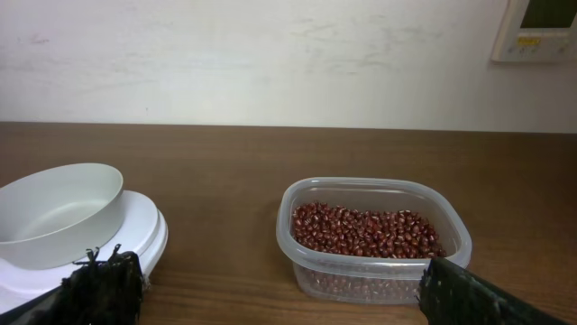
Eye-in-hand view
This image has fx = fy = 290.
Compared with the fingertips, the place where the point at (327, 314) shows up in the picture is lower.
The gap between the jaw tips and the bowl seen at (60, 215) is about 0.330 m.
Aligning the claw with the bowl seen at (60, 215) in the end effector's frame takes 0.246 m to the left and 0.112 m down.
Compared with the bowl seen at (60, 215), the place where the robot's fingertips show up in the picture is lower.
